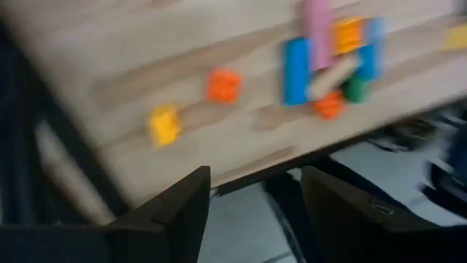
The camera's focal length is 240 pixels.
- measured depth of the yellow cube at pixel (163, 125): 24.2 cm
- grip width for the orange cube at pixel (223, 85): 3.6 cm
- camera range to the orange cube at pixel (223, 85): 25.7 cm
